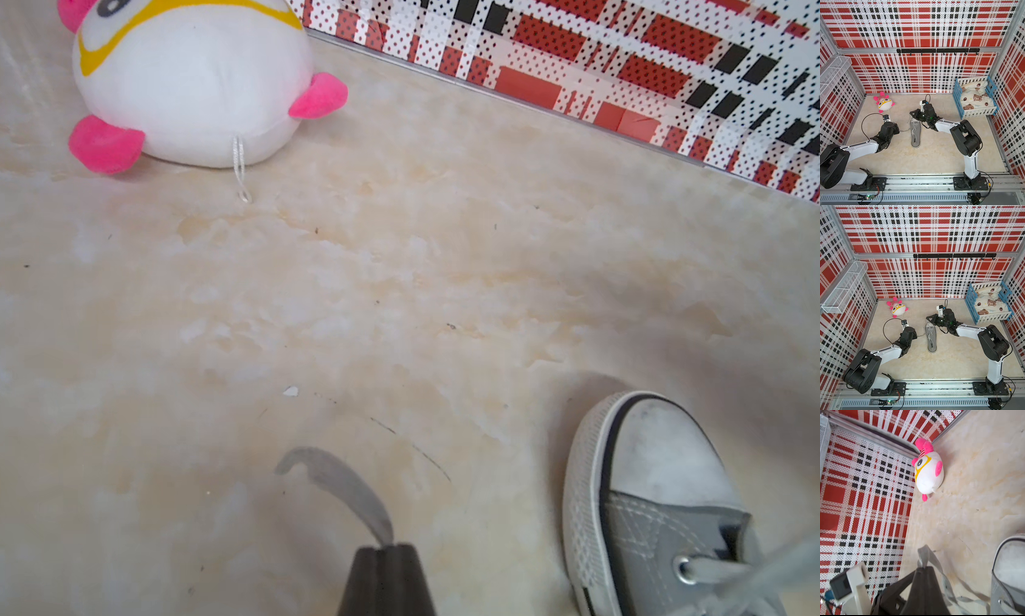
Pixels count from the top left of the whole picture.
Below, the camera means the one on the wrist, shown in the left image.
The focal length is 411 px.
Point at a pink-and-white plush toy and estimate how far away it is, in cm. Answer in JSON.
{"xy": [195, 73], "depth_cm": 19.9}
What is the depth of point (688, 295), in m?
0.30
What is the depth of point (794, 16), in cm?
36.1
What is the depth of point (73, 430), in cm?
17.1
